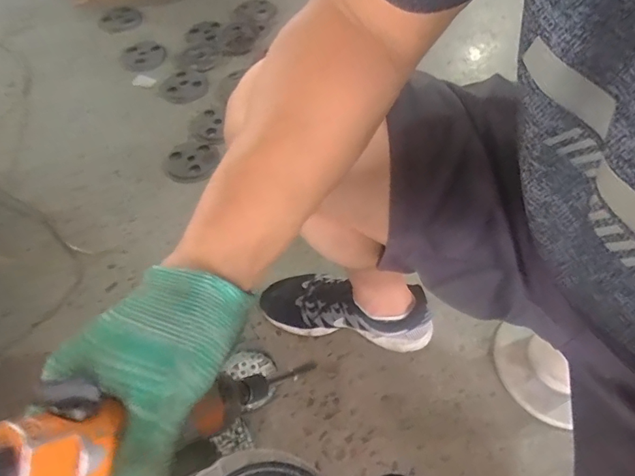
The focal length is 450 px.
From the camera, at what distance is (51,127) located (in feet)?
3.451

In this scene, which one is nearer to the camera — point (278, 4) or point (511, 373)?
point (511, 373)

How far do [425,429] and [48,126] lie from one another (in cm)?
104.3

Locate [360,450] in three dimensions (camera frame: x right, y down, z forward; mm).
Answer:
(65, 320, 670)

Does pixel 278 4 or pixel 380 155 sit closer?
pixel 380 155

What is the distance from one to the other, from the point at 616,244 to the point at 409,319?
0.497 metres

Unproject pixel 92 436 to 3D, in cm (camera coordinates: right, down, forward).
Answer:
(-10.1, 9.0, 20.2)

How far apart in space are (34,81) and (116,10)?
36.3cm

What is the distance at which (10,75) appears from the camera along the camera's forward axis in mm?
1145

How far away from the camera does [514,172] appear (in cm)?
41.9

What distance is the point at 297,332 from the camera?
0.769 meters

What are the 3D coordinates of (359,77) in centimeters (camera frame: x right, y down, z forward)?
(3.0, -11.4, 31.7)

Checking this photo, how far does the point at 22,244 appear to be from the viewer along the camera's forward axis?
0.896m

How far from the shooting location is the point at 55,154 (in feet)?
3.301

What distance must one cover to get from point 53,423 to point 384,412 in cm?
58.8

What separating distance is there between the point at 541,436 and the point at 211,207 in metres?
0.652

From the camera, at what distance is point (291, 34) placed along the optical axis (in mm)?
330

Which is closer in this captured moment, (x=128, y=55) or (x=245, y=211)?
(x=245, y=211)

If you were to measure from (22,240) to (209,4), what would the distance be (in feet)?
2.927

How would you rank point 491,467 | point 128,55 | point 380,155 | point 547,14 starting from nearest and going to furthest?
point 547,14 → point 380,155 → point 491,467 → point 128,55

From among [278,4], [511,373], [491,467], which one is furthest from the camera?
[278,4]

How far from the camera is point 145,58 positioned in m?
1.225

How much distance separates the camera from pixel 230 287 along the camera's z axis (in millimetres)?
247
